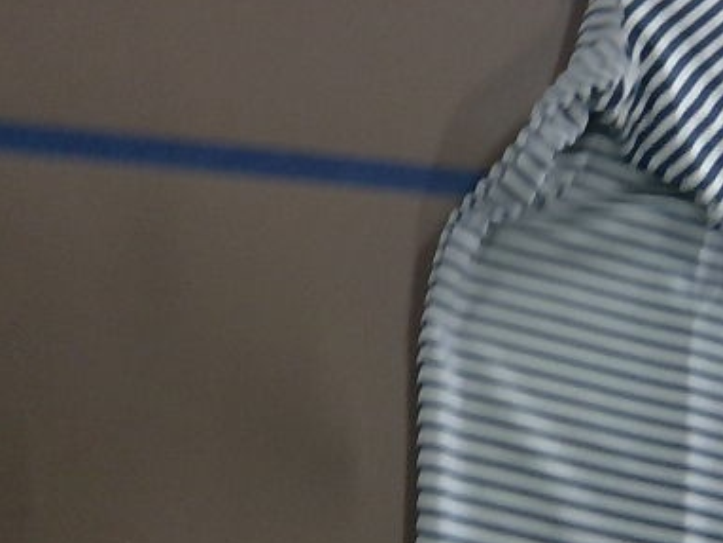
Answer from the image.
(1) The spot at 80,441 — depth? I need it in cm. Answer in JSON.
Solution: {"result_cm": 22.5}
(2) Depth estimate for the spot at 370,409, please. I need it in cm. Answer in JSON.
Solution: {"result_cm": 23.1}
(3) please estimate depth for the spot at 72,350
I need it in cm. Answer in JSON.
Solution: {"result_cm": 22.9}
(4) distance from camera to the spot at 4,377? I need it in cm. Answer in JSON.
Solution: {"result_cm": 22.7}
